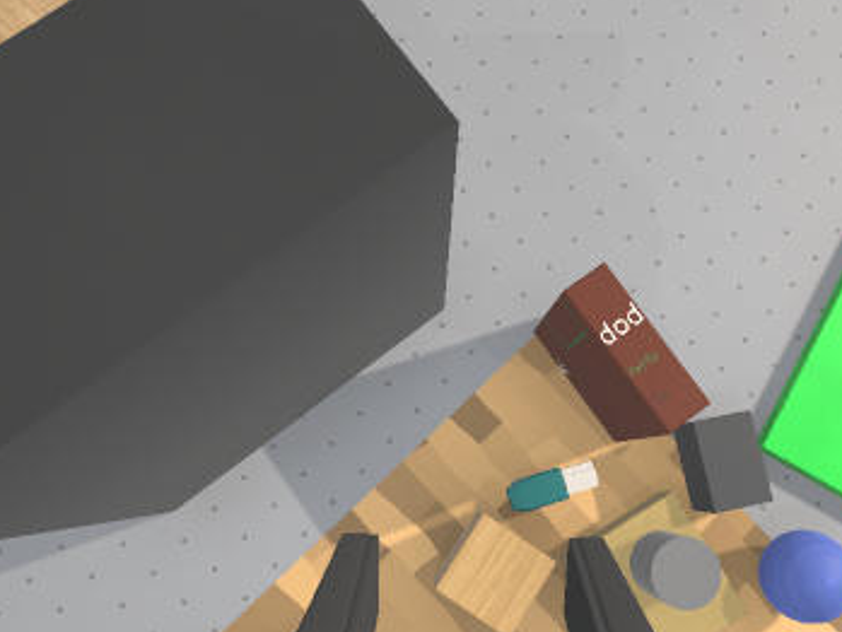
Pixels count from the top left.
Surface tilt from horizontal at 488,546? About 0 deg
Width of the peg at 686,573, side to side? About 2.8 centimetres
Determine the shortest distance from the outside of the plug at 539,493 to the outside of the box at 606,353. About 1.6 centimetres
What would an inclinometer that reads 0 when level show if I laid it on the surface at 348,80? About 0 deg
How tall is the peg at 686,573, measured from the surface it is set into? About 3.2 centimetres
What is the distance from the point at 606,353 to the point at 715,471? About 8.8 centimetres
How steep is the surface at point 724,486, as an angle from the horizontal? About 1 deg
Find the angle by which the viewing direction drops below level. About 78 deg
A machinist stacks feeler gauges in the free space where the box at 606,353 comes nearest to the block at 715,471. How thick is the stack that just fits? About 1.2 centimetres
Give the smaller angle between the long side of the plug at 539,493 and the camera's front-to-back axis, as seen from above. About 77 deg
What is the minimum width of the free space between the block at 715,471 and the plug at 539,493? About 4.3 centimetres
